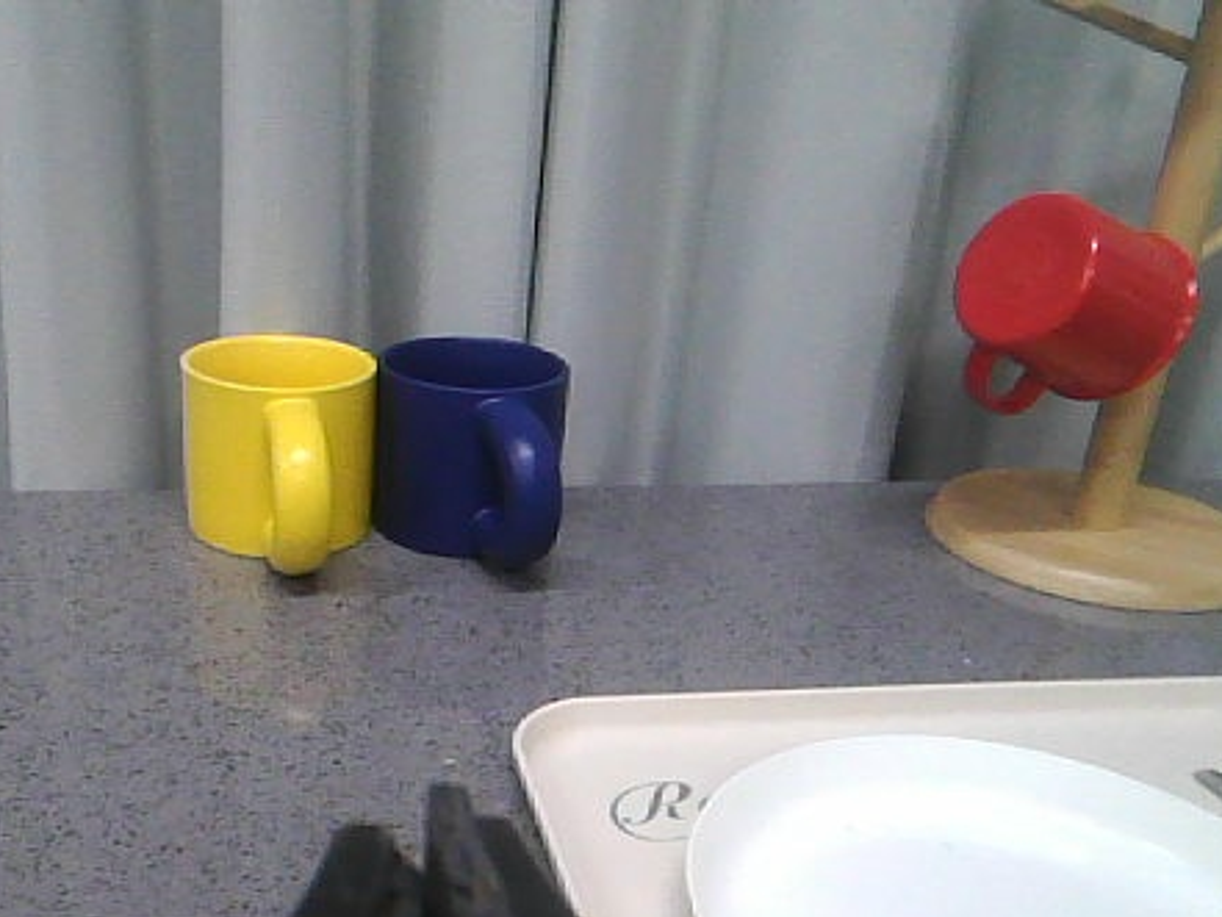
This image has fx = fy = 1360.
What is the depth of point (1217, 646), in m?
0.58
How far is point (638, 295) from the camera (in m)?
0.68
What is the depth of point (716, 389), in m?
0.71
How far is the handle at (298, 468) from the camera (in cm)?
58.3
